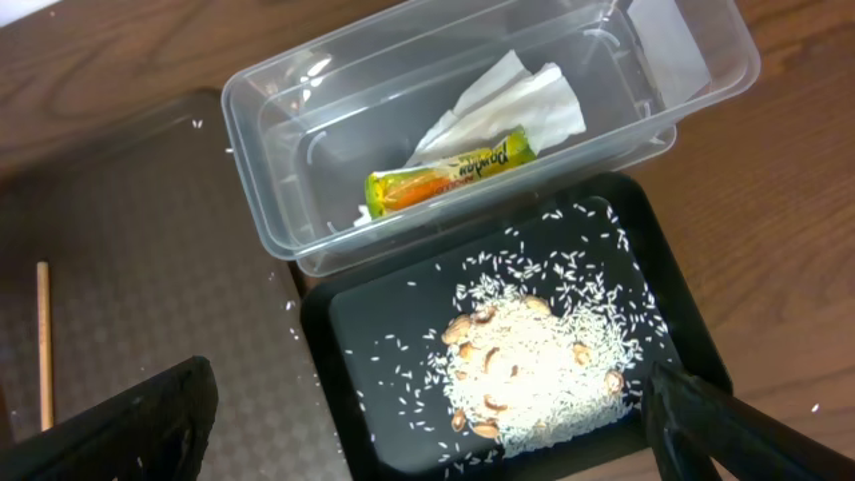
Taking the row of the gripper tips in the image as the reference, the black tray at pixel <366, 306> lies above it.
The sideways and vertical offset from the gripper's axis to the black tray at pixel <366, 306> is 4.8 cm to the left and 12.7 cm down.
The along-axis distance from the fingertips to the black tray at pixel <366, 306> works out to 22.9 cm.
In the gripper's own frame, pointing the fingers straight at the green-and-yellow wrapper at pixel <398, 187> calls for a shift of 2.1 cm to the left and 3.0 cm down.
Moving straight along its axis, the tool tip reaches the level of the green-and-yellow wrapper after 24.4 cm.
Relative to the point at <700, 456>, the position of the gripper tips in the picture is higher.
